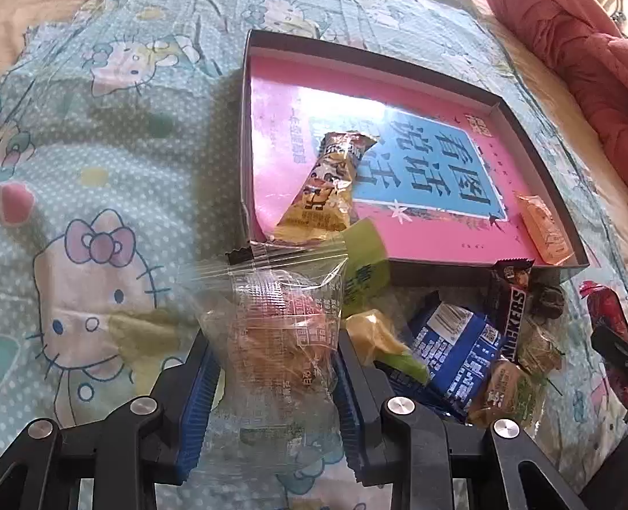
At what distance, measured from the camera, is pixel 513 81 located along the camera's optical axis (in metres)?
0.49

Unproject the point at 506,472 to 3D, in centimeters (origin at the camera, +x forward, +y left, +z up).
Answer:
(5.5, -4.1, -4.4)

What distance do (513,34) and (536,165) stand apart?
63.7cm

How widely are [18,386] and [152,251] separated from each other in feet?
0.33

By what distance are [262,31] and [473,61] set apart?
36.6 centimetres

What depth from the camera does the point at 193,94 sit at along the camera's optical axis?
241mm

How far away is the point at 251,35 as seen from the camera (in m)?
0.26

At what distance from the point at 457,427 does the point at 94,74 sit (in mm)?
313

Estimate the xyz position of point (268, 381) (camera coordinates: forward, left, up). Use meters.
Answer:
(0.091, 0.012, -0.034)

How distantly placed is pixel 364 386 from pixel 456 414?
117 millimetres

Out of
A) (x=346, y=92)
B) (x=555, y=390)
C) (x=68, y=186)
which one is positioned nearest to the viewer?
(x=68, y=186)

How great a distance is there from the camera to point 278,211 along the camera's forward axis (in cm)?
20.8

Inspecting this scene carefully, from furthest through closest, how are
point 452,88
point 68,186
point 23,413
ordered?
point 452,88, point 68,186, point 23,413

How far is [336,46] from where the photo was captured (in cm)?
29.2

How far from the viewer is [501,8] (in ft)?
2.09

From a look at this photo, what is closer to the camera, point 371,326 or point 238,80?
point 371,326

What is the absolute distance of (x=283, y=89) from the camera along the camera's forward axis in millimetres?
272

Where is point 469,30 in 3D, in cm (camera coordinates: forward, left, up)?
(53.3, -31.0, 42.3)

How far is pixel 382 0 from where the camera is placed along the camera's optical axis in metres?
0.45

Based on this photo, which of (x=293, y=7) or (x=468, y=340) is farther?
(x=293, y=7)

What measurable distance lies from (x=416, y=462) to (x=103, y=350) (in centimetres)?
14.2

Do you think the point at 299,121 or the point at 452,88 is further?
the point at 452,88

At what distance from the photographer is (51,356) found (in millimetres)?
131
